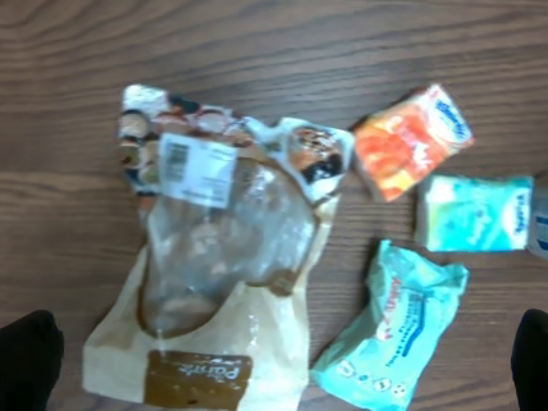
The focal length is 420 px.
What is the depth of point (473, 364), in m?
0.323
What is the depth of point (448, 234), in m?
0.282
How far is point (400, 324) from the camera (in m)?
0.276
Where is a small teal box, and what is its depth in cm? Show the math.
Position in the image: (474, 214)
Edges: (416, 212), (529, 214)
Size in pixels = sqrt((529 - 416)**2 + (214 - 212)**2) = 113 px
Real size ~ 7.6 cm
Depth = focal length * real size / size in pixels = 420 * 7.6 / 113 = 28.2 cm
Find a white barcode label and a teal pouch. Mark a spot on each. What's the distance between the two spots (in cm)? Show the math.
White barcode label: at (196, 167), depth ~ 25.7 cm
Teal pouch: at (392, 329), depth ~ 27.5 cm
Difference in the image plane ~ 16.6 cm
Depth difference = 27.5 - 25.7 = 1.8 cm
Distance = sqrt(difference in the image plane**2 + depth difference**2) = sqrt(16.6**2 + 1.8**2) = 16.7 cm
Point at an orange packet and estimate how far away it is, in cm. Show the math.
Position in the image: (410, 141)
Edges: (359, 171), (459, 109)
Size in pixels = sqrt((459 - 359)**2 + (171 - 109)**2) = 118 px
Real size ~ 7.8 cm
Depth = focal length * real size / size in pixels = 420 * 7.8 / 118 = 27.8 cm
